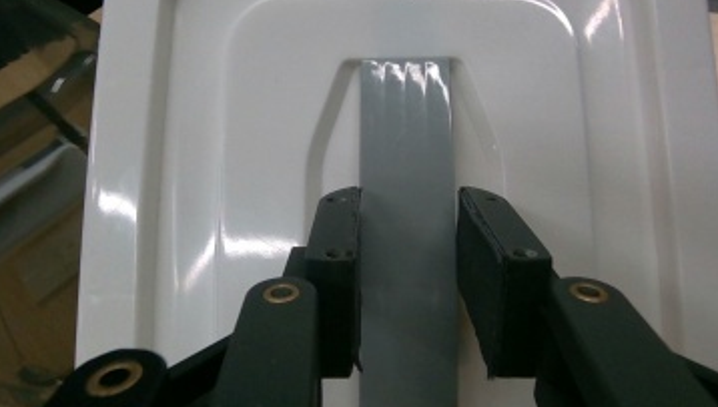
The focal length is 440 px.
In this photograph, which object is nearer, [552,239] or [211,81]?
[552,239]

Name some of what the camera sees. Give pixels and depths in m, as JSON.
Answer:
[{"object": "grey strip", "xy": [406, 187], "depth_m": 0.118}]

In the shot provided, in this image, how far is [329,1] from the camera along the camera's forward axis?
14.2 cm

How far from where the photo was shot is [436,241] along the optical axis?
0.112 metres

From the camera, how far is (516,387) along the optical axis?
107mm

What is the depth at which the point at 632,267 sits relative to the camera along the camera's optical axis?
0.111 m

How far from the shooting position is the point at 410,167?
0.119m

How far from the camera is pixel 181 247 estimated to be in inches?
5.02

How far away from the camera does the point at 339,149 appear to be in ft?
0.429

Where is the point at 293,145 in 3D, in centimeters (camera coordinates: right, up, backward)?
(-1.9, 1.8, -13.2)

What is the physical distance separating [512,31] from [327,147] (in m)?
0.067

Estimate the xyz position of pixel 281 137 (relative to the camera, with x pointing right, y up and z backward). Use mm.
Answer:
(-23, 20, -133)

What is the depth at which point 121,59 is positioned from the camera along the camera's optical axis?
0.445 ft

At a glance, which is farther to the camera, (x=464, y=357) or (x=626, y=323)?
(x=464, y=357)

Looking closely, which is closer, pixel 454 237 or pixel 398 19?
pixel 454 237

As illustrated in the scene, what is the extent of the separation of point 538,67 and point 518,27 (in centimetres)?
1.5

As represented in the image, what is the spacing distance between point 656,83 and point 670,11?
0.077ft
